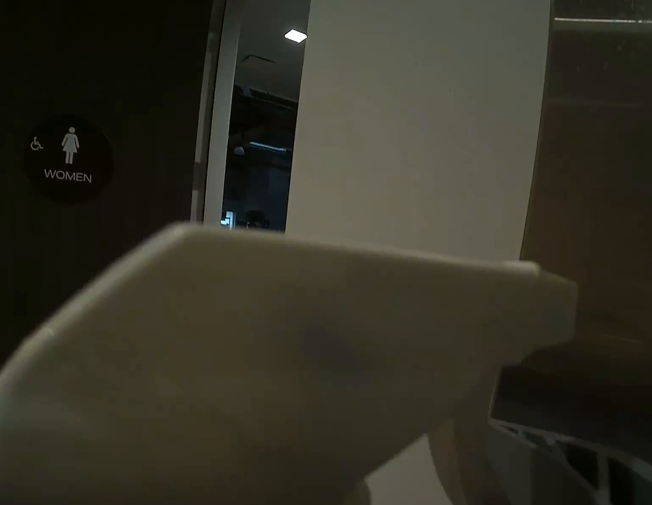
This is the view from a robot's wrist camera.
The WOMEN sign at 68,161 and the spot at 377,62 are 144 centimeters apart.
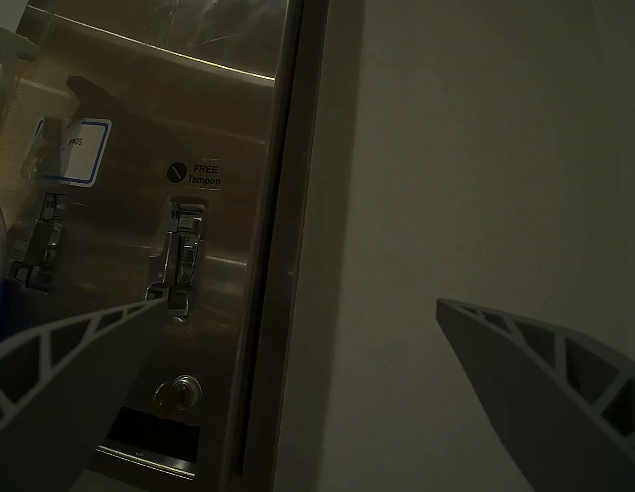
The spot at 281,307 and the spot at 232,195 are 9 centimeters apart.
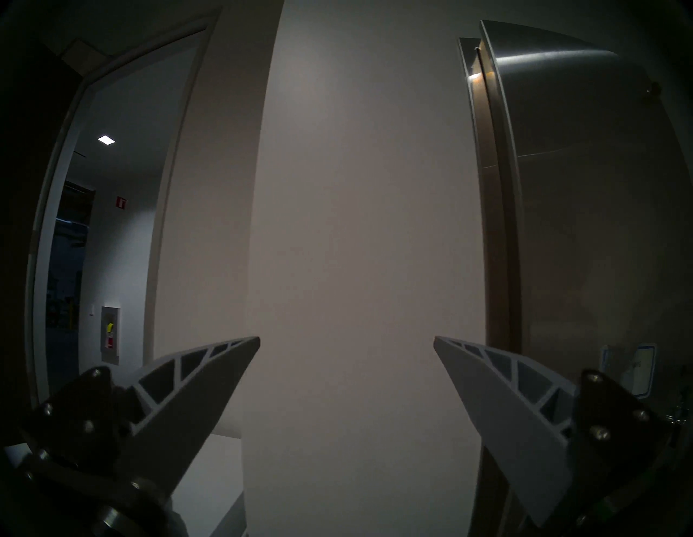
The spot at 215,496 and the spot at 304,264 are 39 centimeters apart.
